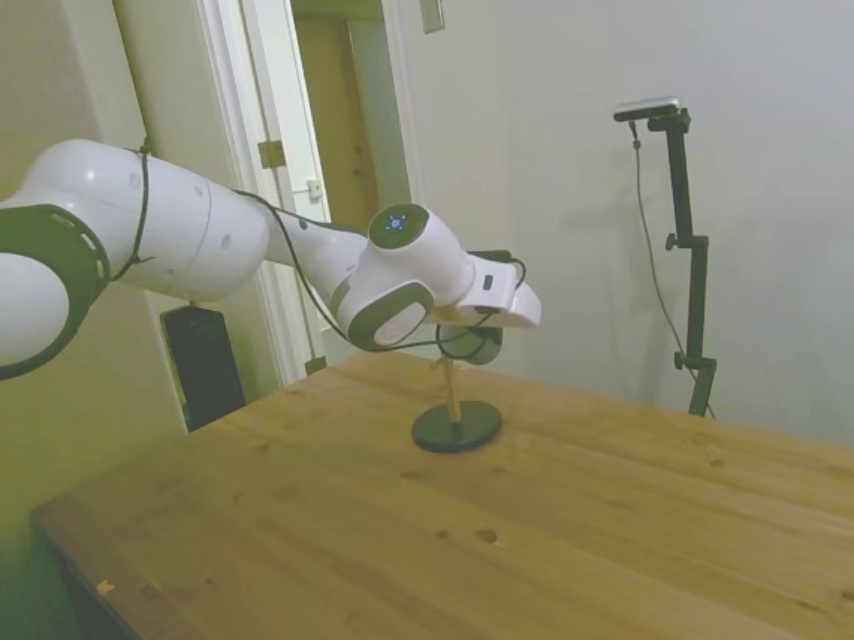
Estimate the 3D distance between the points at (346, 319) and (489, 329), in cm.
26.4
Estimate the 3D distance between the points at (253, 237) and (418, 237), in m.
0.181
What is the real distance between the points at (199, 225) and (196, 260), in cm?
3.1
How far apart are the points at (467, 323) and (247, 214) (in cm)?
39.1
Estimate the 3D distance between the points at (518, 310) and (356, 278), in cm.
21.5
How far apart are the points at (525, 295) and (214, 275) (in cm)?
40.0
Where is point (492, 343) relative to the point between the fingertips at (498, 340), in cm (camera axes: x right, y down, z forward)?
-1.0, 0.3, -1.4
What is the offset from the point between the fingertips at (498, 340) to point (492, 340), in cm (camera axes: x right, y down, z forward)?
-1.1, -0.3, -2.7
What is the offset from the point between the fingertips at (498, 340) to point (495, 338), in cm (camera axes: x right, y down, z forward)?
-0.7, -0.6, -3.5
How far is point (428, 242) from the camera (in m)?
0.656
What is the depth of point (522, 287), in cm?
77.6
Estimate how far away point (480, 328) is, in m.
0.875
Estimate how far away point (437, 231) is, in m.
0.666
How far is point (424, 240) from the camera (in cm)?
65.2
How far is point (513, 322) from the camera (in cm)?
81.0
